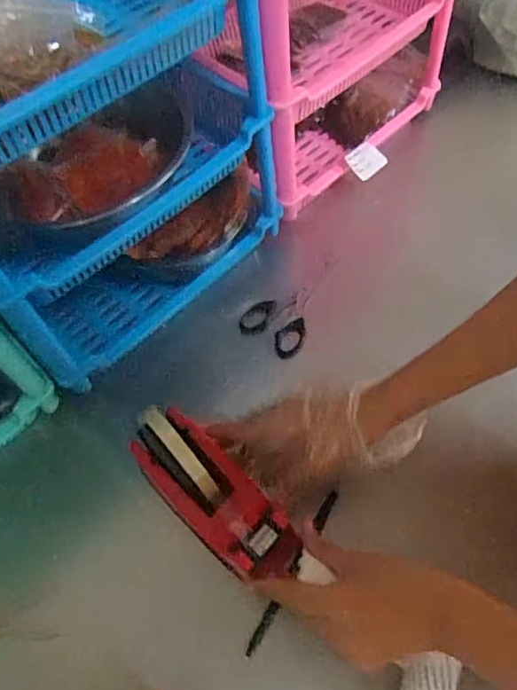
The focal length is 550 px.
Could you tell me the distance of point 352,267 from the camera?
753 millimetres

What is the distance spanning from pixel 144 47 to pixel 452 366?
0.343m

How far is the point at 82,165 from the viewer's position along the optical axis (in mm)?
524

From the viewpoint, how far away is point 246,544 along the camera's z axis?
0.439 metres

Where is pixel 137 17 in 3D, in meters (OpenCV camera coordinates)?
(-0.104, -0.289, 0.458)

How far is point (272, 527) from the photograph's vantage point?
0.445 meters

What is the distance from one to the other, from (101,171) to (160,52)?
173mm

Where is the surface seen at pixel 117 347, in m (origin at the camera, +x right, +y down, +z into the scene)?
(-0.141, -0.002, 0.572)

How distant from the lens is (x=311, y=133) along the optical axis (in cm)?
72.5

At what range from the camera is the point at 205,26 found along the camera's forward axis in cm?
38.9

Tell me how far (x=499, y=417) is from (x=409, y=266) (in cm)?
25.4

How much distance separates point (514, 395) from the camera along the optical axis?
23.23 inches

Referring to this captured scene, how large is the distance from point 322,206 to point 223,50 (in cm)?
22.3

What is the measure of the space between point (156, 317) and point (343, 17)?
442mm

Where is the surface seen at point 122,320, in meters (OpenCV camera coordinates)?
(-0.137, -0.030, 0.576)

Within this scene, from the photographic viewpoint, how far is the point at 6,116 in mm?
337

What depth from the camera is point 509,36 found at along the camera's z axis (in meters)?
0.737
